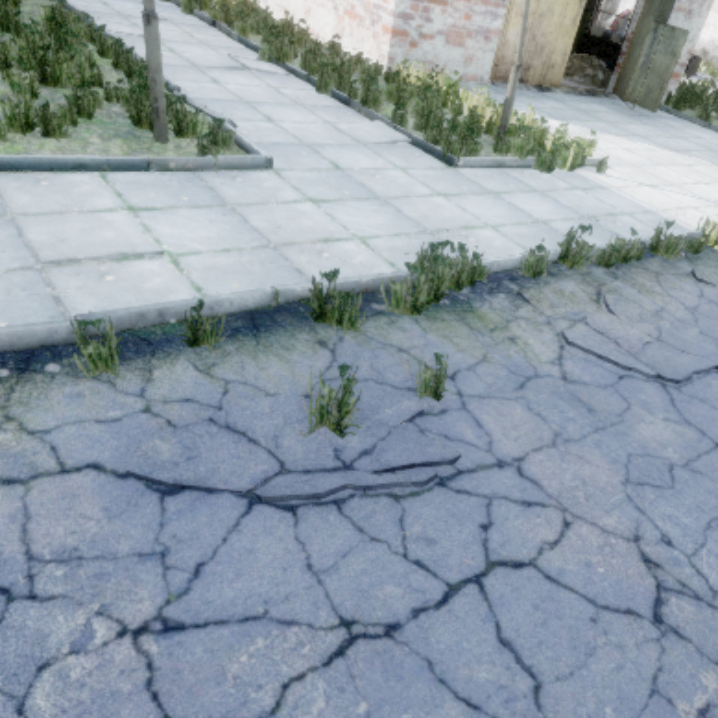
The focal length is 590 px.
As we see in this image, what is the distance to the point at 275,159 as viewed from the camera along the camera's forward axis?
8.36 meters

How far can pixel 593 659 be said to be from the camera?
2.71 meters

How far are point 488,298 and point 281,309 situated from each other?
2111 millimetres

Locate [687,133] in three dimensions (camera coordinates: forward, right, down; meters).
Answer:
(16.63, 9.30, -6.25)

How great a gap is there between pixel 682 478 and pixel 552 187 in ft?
22.2

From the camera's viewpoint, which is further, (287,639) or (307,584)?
(307,584)

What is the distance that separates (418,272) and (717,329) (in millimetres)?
3520

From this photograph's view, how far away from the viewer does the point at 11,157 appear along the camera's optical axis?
653cm

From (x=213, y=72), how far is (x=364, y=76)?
3241mm

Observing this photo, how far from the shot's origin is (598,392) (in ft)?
15.8

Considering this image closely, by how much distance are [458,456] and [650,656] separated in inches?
62.7

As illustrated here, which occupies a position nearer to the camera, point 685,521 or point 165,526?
point 165,526

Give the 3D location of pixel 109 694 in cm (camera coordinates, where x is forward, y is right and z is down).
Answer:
(238, -101, 138)

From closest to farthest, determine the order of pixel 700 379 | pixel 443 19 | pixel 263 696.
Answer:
pixel 263 696 → pixel 700 379 → pixel 443 19

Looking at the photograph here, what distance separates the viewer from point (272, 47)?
12837 mm

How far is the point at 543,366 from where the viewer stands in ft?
16.5

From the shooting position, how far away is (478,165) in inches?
386

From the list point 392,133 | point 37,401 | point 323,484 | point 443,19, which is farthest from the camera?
point 443,19

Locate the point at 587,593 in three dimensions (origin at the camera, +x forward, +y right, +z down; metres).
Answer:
(3.05, 1.29, 1.32)

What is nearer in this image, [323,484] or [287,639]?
[287,639]

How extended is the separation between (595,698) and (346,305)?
3.41m

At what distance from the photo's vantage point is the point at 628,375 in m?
5.11

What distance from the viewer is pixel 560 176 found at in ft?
33.9
